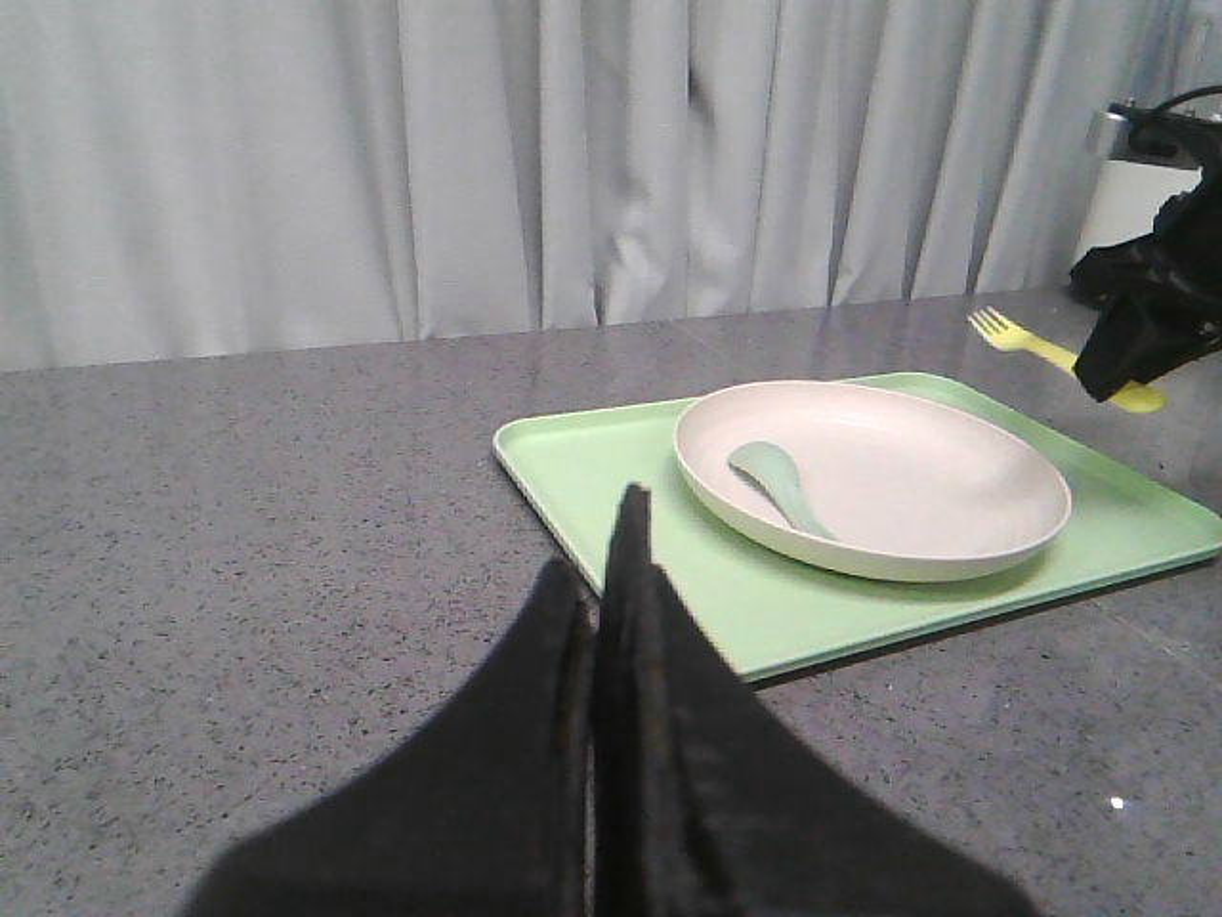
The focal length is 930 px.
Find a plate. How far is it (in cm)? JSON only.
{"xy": [930, 495], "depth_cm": 56.7}
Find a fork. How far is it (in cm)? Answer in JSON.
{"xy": [1007, 335], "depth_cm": 60.9}
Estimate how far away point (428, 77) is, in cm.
69.0
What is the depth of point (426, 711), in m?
0.390
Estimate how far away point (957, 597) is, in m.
0.472
